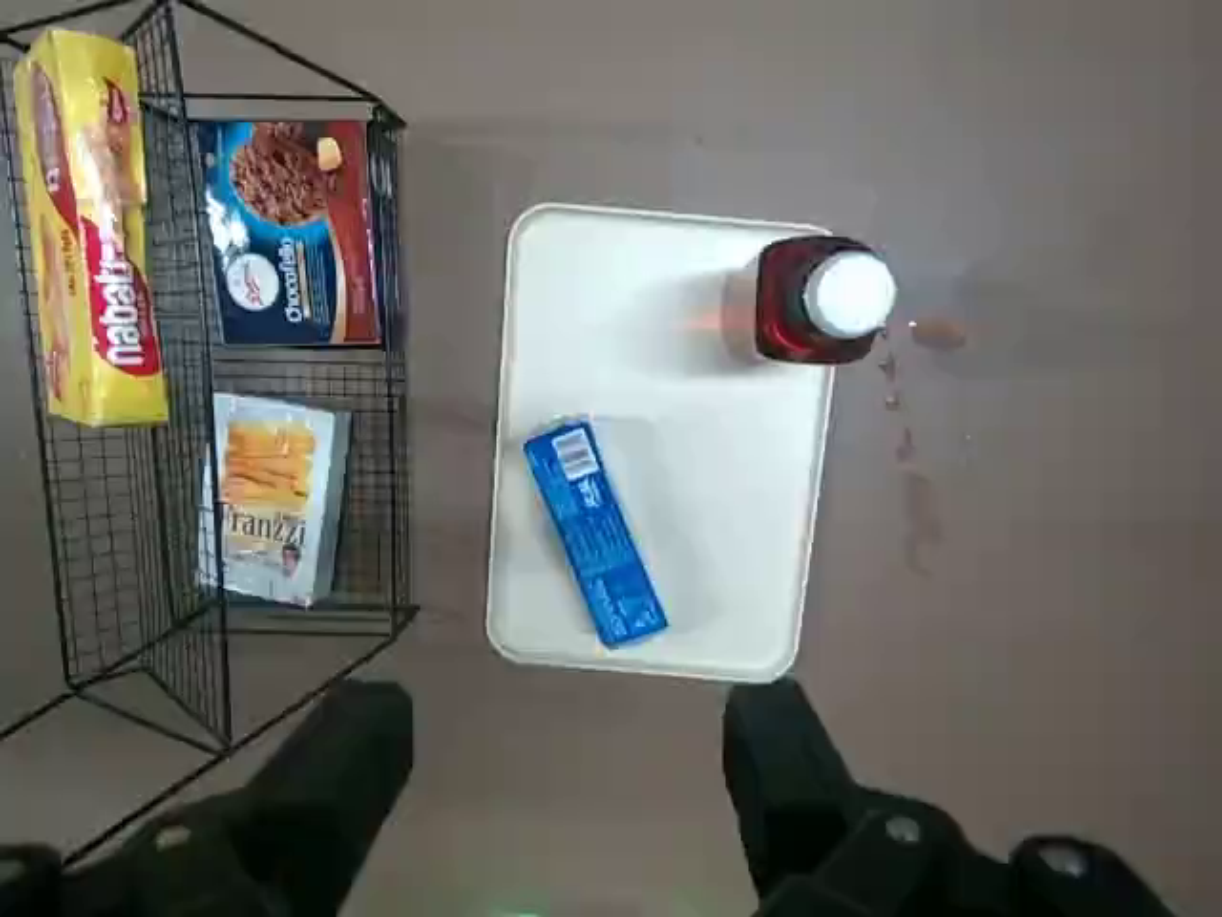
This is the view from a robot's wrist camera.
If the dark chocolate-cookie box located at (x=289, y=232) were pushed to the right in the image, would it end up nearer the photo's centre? yes
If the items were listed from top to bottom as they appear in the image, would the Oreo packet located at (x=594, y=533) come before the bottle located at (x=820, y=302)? no
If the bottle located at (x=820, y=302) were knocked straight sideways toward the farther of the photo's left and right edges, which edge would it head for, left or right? left
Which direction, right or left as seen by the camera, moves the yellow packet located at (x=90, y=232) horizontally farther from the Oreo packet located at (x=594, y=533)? left
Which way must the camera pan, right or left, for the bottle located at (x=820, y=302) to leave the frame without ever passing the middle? left
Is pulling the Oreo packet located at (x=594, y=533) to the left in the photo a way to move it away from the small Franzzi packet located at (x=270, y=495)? no
